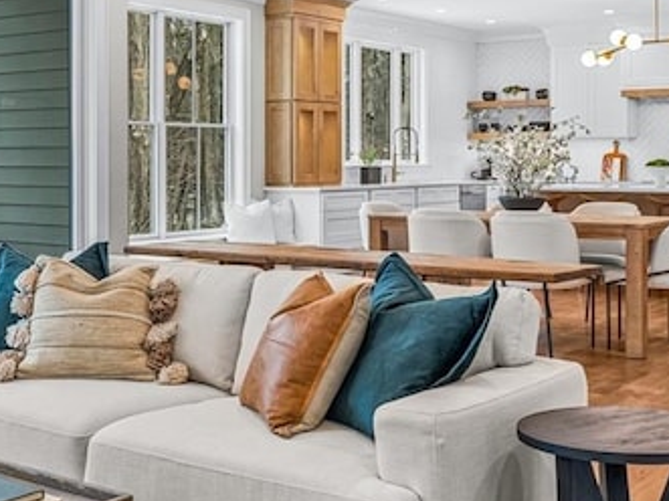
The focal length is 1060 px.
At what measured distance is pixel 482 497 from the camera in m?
2.55

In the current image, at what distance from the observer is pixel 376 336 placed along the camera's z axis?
2.91 m

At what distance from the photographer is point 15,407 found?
320 cm

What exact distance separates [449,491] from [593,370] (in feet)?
11.7

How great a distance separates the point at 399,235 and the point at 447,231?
871 mm

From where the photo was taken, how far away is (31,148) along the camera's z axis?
612 cm

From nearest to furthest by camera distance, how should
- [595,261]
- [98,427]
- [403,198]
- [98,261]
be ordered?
[98,427], [98,261], [595,261], [403,198]

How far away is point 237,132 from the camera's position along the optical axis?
9.07 m

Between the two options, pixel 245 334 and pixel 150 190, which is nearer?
pixel 245 334

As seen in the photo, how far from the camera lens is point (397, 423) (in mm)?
2487

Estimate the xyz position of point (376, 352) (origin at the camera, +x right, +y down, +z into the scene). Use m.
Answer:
(0.11, 0.27, 2.86)

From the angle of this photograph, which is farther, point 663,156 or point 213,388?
point 663,156

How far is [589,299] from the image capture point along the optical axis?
727 cm

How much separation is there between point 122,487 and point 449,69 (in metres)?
9.76

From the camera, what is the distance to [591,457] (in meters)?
2.32

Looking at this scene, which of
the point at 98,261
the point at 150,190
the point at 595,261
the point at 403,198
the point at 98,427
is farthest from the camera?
the point at 403,198

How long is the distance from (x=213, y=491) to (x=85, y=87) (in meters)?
4.09

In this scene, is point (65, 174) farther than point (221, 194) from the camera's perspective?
No

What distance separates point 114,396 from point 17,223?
3123mm

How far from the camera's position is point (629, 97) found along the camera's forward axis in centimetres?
1132

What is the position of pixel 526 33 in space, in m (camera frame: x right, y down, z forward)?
(2.21, -2.51, 12.20)

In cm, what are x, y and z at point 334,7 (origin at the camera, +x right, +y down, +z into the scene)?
(0, -221, 955)

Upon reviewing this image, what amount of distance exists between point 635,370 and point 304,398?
11.3 ft
